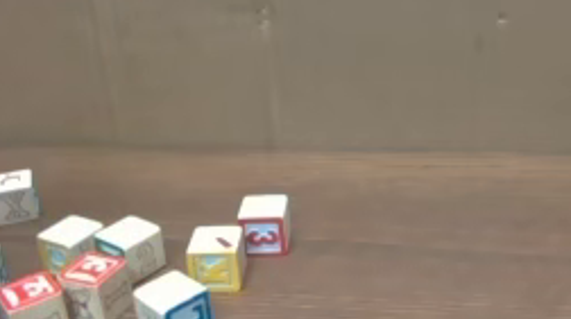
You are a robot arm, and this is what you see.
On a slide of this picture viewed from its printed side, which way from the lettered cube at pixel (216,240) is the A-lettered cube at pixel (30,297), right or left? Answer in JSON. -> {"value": "left"}
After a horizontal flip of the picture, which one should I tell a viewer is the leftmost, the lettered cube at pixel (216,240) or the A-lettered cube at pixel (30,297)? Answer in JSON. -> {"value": "the lettered cube"}
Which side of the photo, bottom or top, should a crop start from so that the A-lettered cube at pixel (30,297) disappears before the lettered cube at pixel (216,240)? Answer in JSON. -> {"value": "bottom"}
